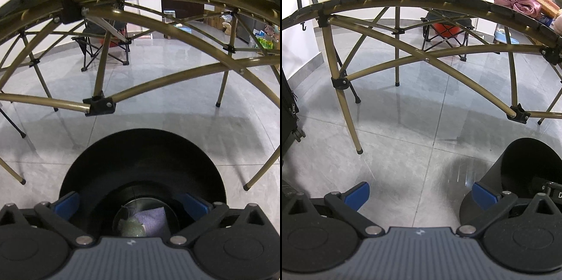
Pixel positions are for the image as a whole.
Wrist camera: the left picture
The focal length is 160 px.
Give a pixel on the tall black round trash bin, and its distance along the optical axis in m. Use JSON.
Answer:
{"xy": [142, 157], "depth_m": 0.282}

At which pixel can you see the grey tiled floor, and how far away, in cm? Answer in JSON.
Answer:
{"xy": [189, 124], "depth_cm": 64.6}

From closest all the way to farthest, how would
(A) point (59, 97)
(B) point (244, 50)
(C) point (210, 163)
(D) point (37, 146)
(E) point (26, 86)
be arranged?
(C) point (210, 163) → (B) point (244, 50) → (D) point (37, 146) → (A) point (59, 97) → (E) point (26, 86)

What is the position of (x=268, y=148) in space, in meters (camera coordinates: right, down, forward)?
(0.573, 0.022, 0.542)

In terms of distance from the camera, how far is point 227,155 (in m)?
0.536

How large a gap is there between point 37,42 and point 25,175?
22.49 inches

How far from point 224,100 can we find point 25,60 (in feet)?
7.715

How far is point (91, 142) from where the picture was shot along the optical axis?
1.998 feet

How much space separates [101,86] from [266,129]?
78.0 cm

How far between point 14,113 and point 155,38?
156.1cm

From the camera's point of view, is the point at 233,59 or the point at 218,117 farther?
the point at 218,117

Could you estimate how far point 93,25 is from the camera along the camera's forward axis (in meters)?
1.019

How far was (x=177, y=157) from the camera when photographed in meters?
0.263

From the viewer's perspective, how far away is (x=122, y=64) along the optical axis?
3.486ft

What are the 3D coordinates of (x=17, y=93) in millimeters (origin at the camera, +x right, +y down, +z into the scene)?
(-1040, -438, 1042)

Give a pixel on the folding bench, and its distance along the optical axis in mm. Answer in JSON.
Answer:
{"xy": [153, 84], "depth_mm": 216}

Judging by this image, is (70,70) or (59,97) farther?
(70,70)

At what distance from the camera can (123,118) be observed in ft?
2.250

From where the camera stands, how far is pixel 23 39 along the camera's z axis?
0.429m

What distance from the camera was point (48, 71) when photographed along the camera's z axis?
3.950 ft
